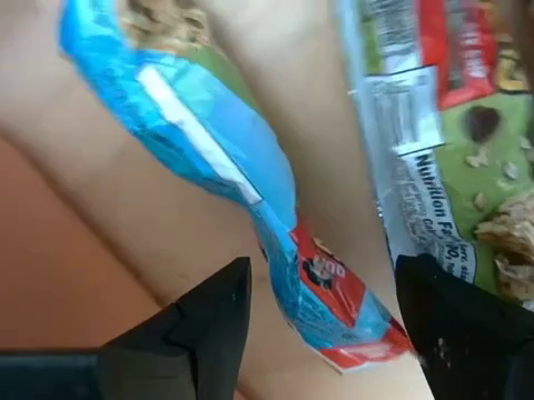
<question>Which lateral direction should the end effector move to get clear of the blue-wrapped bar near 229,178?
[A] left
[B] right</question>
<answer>[B] right</answer>
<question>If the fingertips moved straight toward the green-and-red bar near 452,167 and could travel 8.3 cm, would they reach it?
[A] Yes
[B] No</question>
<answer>[A] Yes</answer>
